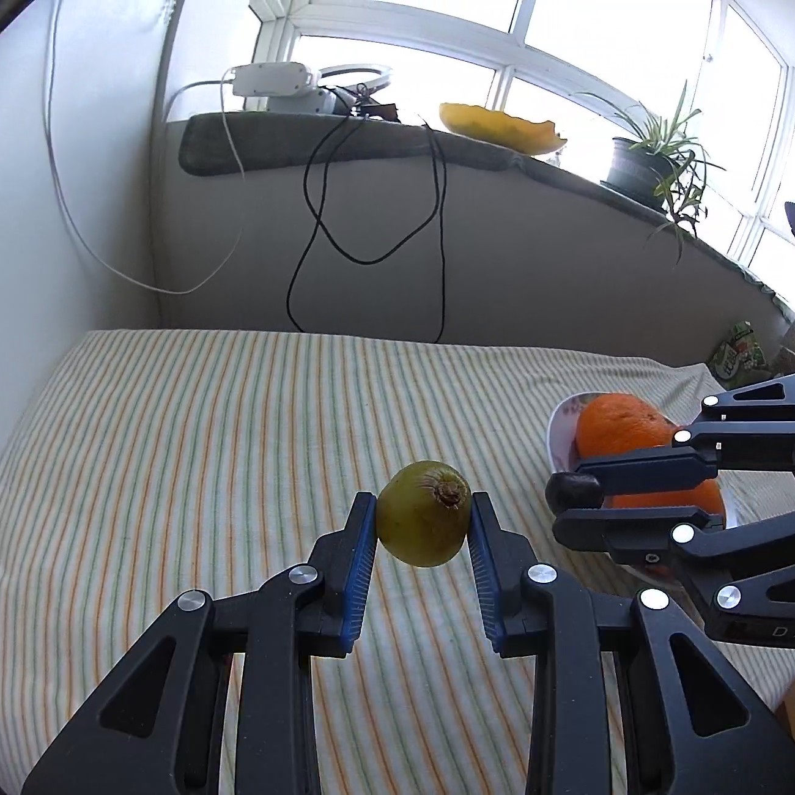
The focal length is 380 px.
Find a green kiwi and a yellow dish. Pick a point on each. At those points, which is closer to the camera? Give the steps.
Green kiwi: pixel (423, 512), depth ≈ 10.1 cm
Yellow dish: pixel (504, 125), depth ≈ 39.2 cm
Depths: 10.1 < 39.2
Closer to the camera: green kiwi
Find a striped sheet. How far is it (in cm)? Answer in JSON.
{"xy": [184, 441], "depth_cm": 19.8}
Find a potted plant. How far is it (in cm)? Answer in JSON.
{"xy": [650, 159], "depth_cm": 42.8}
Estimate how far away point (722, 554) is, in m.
0.072
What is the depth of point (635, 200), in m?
0.500
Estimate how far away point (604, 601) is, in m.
0.068
